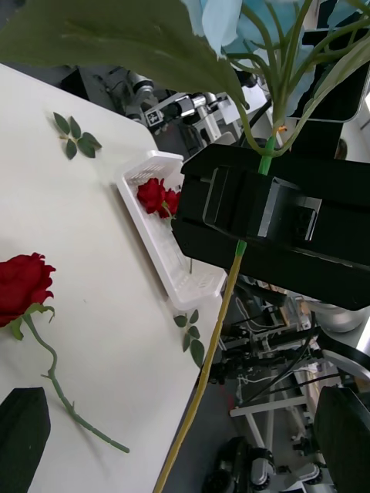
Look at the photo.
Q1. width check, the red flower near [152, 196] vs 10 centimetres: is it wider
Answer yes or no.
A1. no

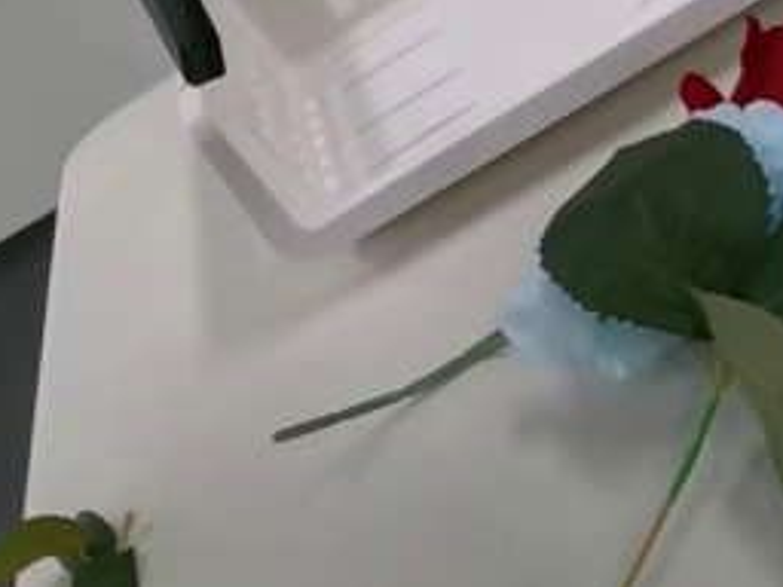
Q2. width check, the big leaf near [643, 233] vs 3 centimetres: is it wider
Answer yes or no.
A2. yes

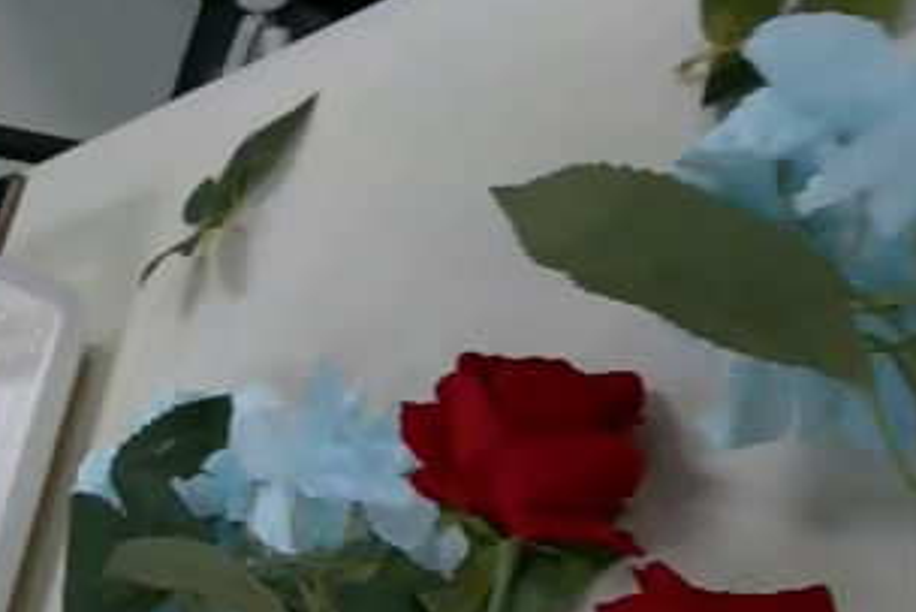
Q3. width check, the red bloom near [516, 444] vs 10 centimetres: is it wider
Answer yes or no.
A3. no

